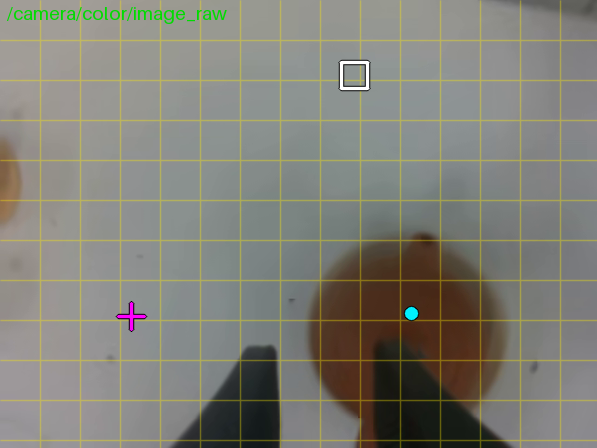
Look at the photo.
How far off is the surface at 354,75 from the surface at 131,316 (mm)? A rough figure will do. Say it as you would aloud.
Two hundred two millimetres.
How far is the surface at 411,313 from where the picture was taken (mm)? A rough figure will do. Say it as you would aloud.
Two hundred ninety-nine millimetres.
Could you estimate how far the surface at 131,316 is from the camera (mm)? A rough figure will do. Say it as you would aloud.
Three hundred fifty-five millimetres.
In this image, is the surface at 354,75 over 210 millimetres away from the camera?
Yes.
